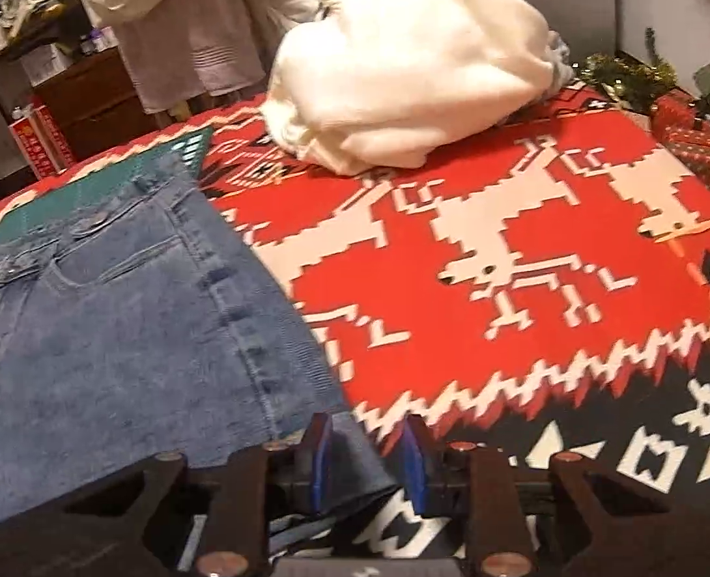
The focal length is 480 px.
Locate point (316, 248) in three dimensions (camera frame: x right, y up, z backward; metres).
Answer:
(-0.022, 0.023, -0.275)

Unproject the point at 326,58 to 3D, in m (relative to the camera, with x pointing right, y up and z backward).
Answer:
(-0.019, 0.152, -0.294)

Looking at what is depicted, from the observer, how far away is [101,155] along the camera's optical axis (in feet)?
1.683

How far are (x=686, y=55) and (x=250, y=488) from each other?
161.2cm

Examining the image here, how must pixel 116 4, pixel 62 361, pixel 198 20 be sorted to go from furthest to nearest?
pixel 198 20 → pixel 116 4 → pixel 62 361

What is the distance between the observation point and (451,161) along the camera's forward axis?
0.308m

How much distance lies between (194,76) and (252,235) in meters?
0.733

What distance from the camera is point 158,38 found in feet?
2.624

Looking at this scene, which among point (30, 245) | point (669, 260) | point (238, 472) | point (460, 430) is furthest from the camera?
point (30, 245)

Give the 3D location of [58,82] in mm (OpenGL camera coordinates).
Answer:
(-1128, 795, -1472)

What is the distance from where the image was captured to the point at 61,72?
1.450 m

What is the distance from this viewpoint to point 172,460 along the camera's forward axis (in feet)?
0.270

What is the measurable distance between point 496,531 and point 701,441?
137 millimetres

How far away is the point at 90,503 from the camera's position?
66 millimetres

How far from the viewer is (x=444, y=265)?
24.1cm

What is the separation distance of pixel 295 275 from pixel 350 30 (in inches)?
6.59

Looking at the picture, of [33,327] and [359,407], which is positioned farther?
[33,327]

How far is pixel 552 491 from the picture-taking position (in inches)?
3.04

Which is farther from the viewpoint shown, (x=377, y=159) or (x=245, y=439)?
(x=377, y=159)

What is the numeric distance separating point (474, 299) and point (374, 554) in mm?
122

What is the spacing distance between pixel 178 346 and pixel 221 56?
772 millimetres

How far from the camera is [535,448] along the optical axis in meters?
0.161
